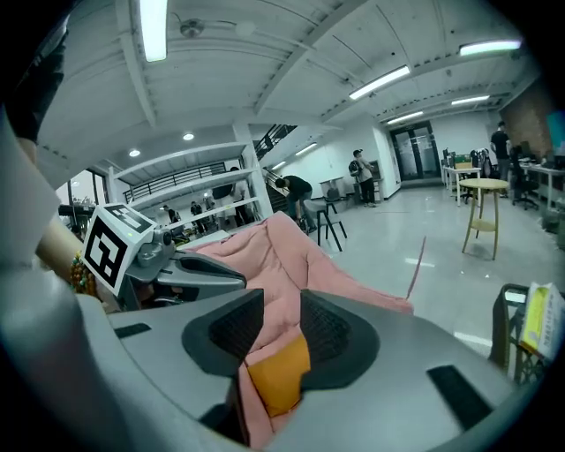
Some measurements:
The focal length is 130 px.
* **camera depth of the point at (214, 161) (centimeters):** 203.9
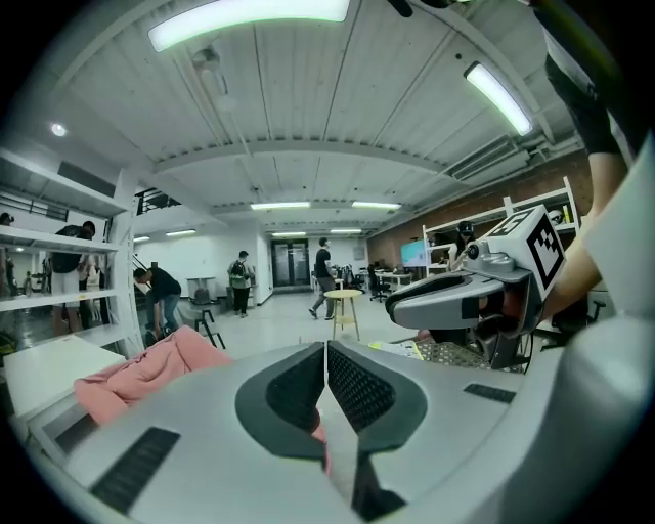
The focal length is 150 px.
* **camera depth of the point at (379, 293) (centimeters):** 476.9
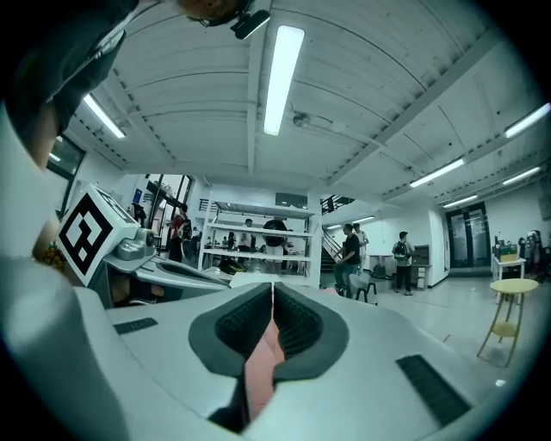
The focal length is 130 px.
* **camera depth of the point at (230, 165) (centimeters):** 280.9
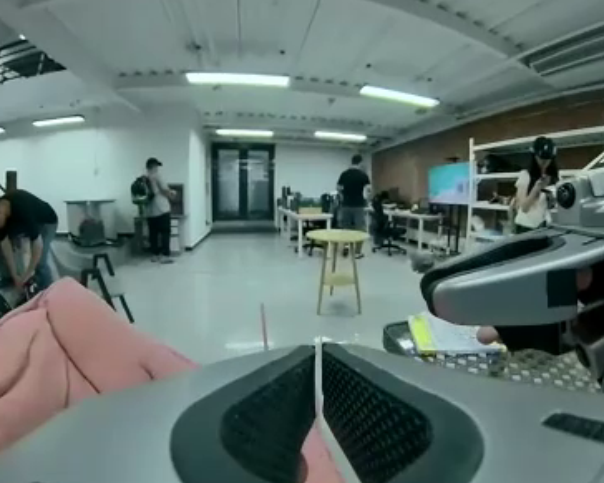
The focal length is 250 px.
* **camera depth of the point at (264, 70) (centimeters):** 310.2
